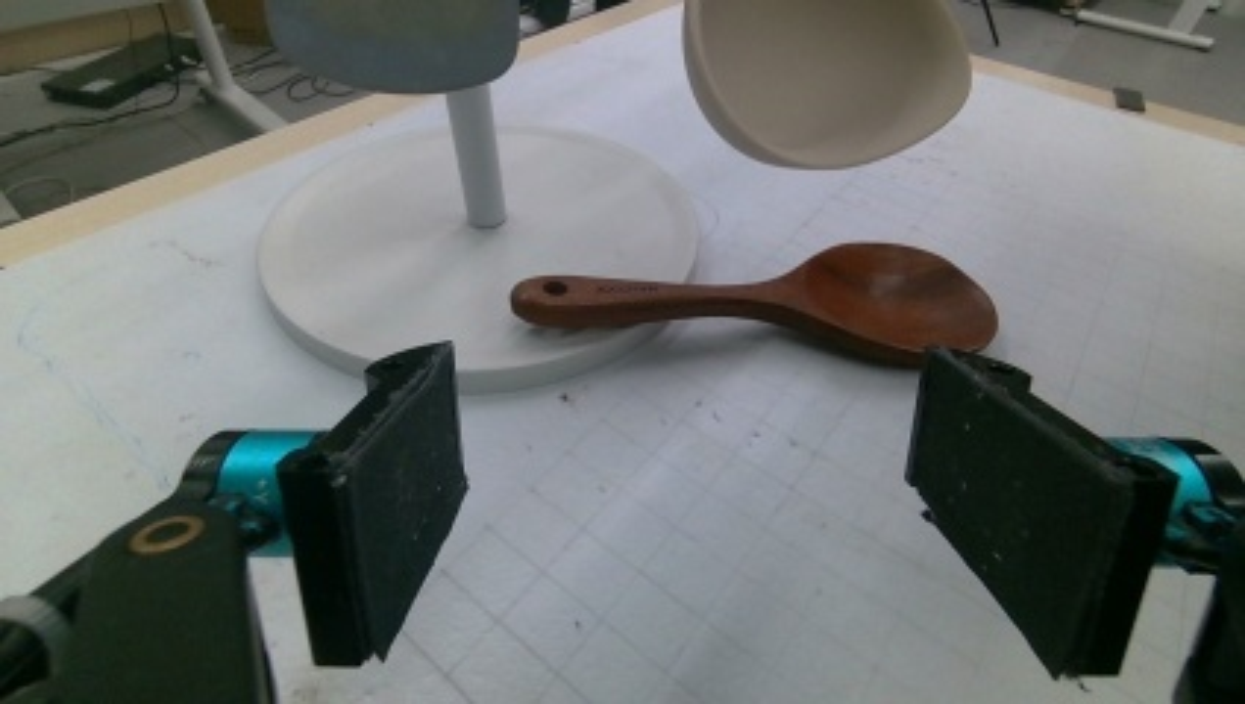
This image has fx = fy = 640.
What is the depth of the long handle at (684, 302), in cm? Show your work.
Actual span ≈ 10.9 cm
Endpoints: (512, 302), (779, 302)
Span in pixels = 779 - 512 = 267 px
Distance = focal length * actual span / span in pixels = 640 * 10.9 / 267 = 26.1 cm
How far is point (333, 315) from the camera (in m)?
0.260
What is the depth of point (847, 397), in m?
0.258
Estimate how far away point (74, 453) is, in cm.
22.0
